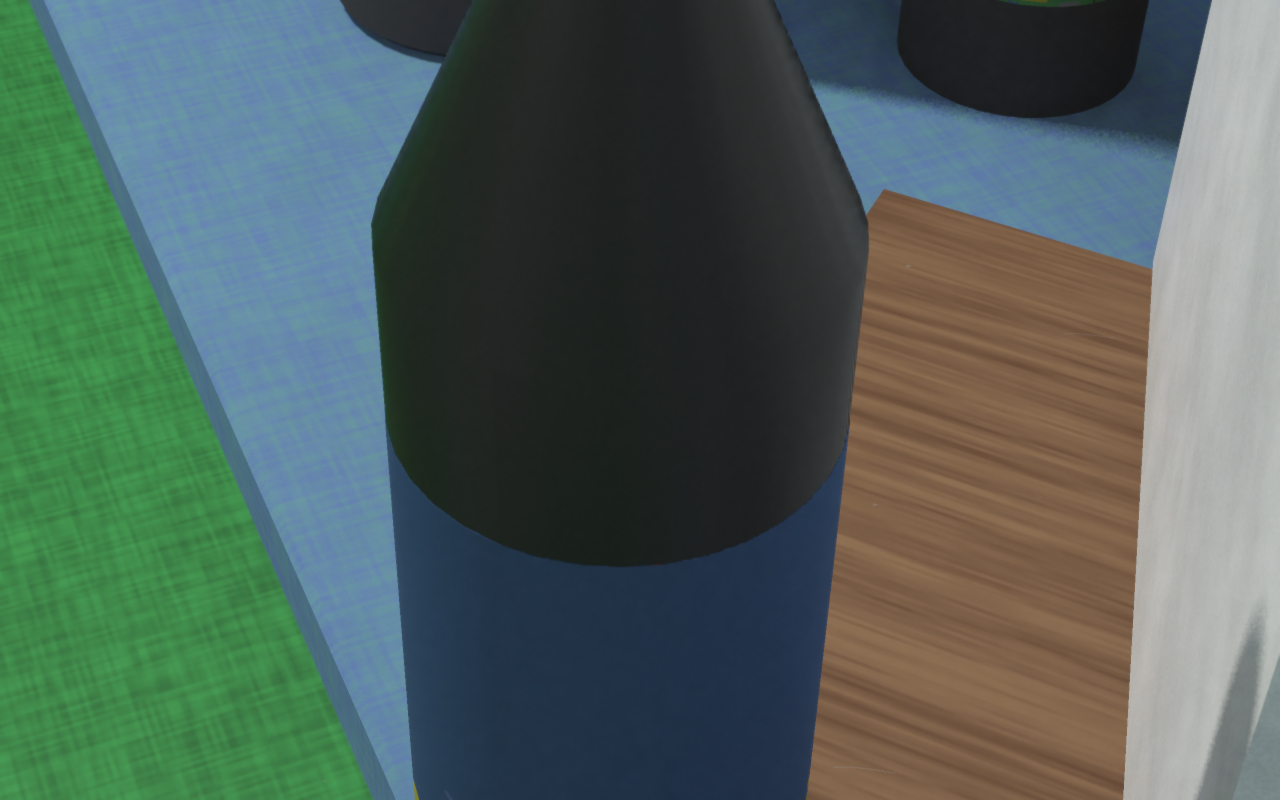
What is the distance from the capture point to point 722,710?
368mm

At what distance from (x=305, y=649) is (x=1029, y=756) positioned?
3.306 ft

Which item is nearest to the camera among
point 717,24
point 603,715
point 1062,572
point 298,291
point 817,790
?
point 717,24

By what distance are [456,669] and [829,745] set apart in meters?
0.156

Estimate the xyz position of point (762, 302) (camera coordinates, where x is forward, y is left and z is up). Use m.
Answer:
(0.316, -0.017, 0.014)

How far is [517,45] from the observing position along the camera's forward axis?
0.995 ft

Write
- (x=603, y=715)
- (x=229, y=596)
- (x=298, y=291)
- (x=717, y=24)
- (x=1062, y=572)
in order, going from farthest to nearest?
(x=229, y=596)
(x=298, y=291)
(x=1062, y=572)
(x=603, y=715)
(x=717, y=24)

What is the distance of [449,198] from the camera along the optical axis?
316mm

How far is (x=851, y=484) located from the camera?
566 millimetres

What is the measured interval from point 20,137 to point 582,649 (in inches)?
63.64

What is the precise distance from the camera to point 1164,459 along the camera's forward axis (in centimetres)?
51.8

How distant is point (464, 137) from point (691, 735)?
113 mm

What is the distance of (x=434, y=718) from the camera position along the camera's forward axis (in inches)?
15.25

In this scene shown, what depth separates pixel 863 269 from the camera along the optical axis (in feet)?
1.098

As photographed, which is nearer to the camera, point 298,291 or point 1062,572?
point 1062,572

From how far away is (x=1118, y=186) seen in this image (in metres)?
0.663

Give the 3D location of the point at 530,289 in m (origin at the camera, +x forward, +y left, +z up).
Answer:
(0.311, 0.015, 0.015)

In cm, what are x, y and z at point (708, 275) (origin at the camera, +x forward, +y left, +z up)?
(31.1, -1.0, 1.7)

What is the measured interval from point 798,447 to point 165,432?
1321mm

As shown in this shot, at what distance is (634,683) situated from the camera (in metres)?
0.357

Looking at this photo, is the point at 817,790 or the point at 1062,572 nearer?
the point at 817,790

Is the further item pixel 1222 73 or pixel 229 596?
pixel 229 596

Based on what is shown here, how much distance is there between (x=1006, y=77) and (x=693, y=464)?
382 mm
